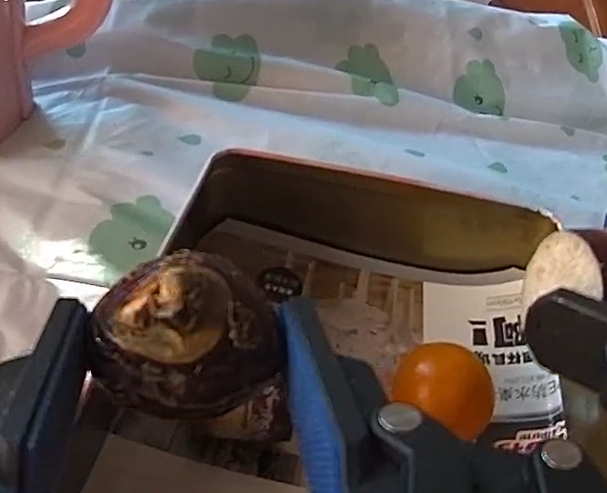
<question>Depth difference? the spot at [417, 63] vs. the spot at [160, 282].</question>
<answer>28.0 cm</answer>
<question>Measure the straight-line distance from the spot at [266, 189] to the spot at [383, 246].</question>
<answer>5.7 cm</answer>
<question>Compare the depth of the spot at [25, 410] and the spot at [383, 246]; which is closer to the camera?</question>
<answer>the spot at [25, 410]</answer>
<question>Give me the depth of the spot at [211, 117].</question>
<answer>31.7 cm</answer>
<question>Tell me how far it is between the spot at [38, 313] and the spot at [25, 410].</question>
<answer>12.9 cm</answer>
